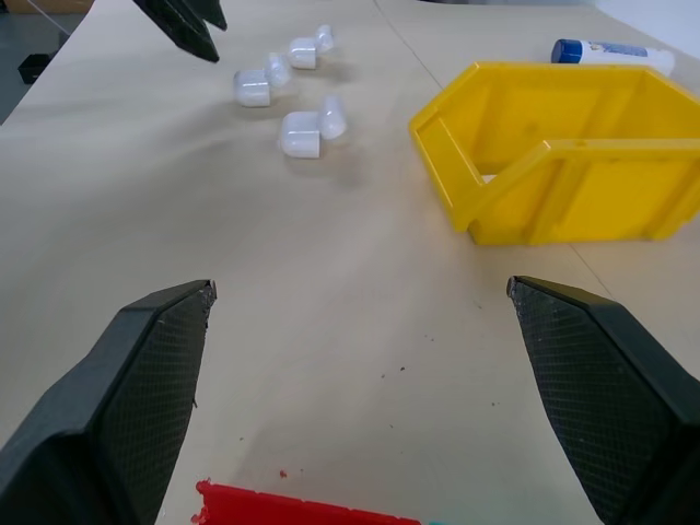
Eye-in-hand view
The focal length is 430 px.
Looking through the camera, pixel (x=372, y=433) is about eight inches away.
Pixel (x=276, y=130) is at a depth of fifteen inches.
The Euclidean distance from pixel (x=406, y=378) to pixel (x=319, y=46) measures fifteen inches.
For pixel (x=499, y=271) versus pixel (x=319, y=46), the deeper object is pixel (x=319, y=46).
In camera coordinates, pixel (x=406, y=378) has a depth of eight inches.
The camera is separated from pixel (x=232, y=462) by seven inches.
